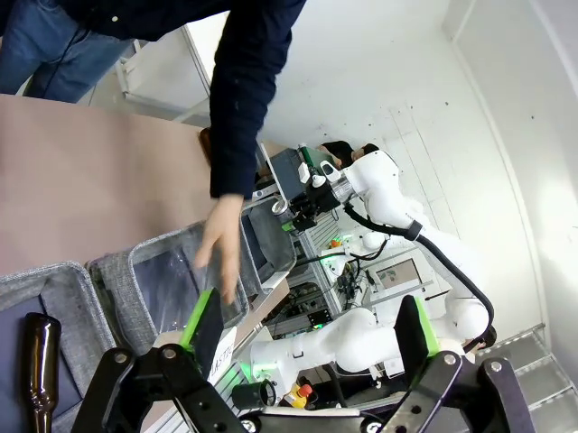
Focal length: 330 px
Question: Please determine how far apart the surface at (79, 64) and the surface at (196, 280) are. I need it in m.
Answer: 0.624 meters

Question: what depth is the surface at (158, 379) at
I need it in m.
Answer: 0.091 meters

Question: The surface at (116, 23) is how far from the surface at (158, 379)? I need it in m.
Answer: 0.705 meters

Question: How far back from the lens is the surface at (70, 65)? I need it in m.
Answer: 0.631 meters

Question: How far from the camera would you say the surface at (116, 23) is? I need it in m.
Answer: 0.528 meters

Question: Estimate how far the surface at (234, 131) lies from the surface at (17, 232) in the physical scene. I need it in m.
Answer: 0.422 meters

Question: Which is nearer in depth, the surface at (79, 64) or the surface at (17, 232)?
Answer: the surface at (17, 232)

